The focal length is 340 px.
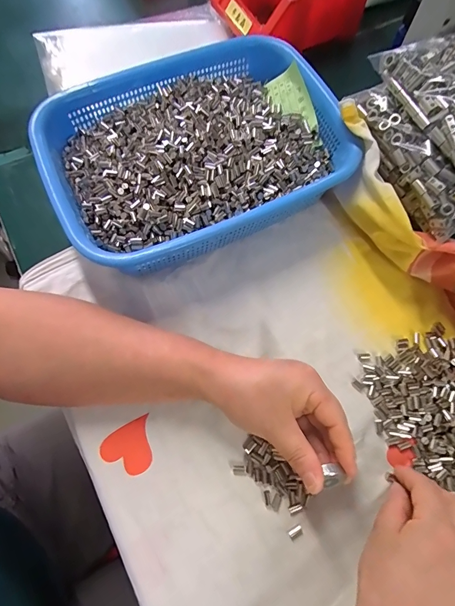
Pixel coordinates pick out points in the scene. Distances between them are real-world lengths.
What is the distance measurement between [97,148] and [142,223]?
96 mm

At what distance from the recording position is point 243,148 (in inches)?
13.46

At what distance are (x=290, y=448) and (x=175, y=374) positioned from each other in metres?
0.099

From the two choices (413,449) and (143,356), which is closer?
(143,356)

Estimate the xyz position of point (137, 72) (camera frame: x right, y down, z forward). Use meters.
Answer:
(-0.092, -0.236, 0.350)

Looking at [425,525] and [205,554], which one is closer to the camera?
[425,525]

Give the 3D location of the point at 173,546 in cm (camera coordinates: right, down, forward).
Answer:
(-4.3, 19.4, 27.2)

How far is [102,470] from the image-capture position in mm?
288

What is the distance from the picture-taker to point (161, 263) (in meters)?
0.333

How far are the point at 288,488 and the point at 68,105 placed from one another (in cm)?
41.4

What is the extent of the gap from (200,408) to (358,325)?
0.173 meters

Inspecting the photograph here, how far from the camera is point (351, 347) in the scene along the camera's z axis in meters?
0.330

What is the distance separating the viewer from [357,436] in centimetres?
30.3

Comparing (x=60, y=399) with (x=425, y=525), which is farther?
(x=60, y=399)

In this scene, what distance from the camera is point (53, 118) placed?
0.334 m

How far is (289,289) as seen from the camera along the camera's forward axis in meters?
0.346

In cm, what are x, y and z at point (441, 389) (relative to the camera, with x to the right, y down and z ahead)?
(19.5, 7.8, 31.1)

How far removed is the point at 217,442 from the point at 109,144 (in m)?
0.304

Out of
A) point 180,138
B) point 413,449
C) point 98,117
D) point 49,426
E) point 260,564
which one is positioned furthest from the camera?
point 49,426

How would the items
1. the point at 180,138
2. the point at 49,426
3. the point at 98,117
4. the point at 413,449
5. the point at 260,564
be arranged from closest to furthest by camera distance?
the point at 260,564 < the point at 413,449 < the point at 180,138 < the point at 98,117 < the point at 49,426

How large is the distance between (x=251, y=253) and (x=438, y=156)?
18.1 cm

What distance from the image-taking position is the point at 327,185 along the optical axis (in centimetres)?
31.6

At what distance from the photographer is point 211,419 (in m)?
0.306
